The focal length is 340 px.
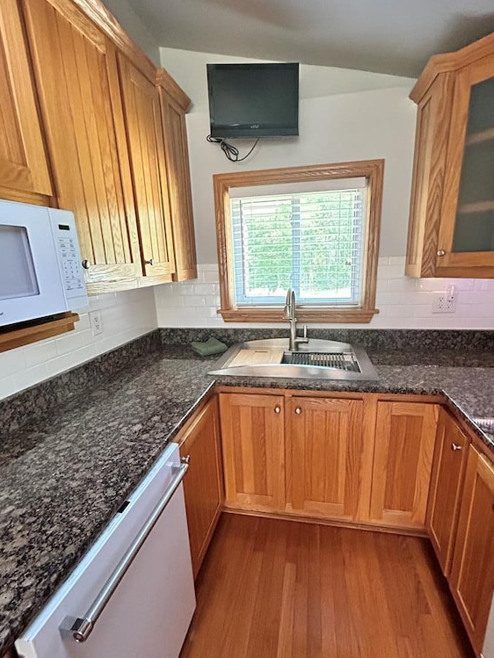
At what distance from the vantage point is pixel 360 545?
5.52ft

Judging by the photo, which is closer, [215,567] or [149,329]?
[215,567]

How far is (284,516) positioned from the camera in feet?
6.06

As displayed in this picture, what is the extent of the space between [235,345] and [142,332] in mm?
591

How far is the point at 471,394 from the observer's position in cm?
139

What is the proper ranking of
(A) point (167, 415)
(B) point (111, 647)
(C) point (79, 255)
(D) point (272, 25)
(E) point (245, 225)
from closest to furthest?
(B) point (111, 647), (C) point (79, 255), (A) point (167, 415), (D) point (272, 25), (E) point (245, 225)

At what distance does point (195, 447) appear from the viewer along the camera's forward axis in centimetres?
145

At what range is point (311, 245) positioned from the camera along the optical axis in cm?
210

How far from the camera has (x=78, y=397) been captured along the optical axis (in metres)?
1.51

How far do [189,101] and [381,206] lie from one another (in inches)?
48.7

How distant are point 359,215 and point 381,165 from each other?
0.27 meters

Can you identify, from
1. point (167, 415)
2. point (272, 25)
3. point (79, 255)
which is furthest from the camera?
point (272, 25)

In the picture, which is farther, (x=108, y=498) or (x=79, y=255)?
(x=79, y=255)

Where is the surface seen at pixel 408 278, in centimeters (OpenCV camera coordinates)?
(94, -29, 197)

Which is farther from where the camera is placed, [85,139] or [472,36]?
[472,36]

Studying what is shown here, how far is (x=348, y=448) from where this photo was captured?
164cm

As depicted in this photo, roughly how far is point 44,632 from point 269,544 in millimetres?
1362

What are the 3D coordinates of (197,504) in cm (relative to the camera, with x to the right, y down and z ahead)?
(-22, 78, 147)

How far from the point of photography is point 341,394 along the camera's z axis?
5.18ft

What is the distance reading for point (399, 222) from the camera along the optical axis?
1.93 metres

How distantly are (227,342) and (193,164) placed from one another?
3.64 feet

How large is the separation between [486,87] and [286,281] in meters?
1.27

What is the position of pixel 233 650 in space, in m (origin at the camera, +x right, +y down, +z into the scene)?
(-0.05, 1.25, 1.27)
